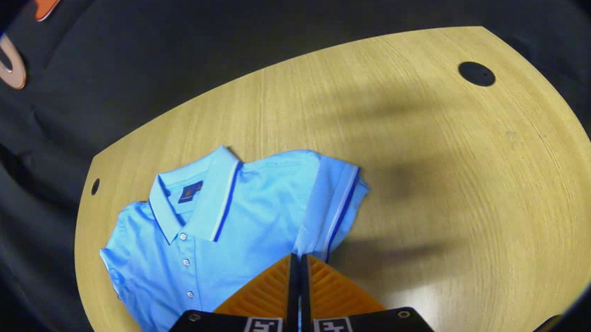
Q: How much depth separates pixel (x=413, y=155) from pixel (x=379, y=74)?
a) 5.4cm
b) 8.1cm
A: a
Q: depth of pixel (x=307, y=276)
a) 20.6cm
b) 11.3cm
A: b
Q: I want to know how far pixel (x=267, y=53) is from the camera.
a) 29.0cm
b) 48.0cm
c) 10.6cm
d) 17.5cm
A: a
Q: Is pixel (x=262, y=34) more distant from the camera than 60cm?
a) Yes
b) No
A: b
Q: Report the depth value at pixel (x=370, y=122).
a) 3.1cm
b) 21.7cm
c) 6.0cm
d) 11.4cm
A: b
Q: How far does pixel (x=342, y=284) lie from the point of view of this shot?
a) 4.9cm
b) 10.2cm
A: b
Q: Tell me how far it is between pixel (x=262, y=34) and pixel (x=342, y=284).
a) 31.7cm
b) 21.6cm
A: a
